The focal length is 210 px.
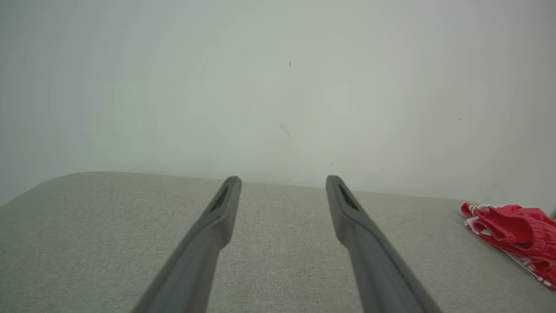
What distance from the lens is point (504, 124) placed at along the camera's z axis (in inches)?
25.65

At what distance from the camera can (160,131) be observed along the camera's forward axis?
514mm

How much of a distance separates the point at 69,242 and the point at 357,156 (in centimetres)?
61.6

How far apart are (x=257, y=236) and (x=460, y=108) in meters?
0.696

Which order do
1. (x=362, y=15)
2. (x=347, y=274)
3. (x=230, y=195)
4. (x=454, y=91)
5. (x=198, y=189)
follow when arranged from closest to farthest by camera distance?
(x=230, y=195), (x=347, y=274), (x=198, y=189), (x=362, y=15), (x=454, y=91)

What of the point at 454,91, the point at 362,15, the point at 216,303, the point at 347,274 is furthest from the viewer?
the point at 454,91

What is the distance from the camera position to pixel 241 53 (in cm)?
47.4

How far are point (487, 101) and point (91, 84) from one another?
3.455ft

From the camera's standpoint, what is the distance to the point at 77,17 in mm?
409

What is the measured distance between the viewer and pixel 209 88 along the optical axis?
1.613ft

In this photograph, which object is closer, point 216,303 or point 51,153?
point 216,303

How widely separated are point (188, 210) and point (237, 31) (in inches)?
14.88

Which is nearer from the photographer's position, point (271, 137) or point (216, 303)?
point (216, 303)

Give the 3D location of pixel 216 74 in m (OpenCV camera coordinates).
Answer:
(-0.135, -0.170, 0.483)

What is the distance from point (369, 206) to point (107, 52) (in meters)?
0.615

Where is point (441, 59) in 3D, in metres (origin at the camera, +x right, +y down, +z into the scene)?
(0.437, -0.237, 0.542)

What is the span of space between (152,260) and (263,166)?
15.08 inches

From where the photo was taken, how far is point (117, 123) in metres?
0.496

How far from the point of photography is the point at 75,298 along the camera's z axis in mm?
177

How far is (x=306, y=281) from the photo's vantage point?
222 mm

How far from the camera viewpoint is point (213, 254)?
0.071 metres

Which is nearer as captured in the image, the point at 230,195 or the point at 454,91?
the point at 230,195

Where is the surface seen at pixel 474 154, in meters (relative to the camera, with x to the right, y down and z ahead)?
(0.661, 0.016, 0.681)
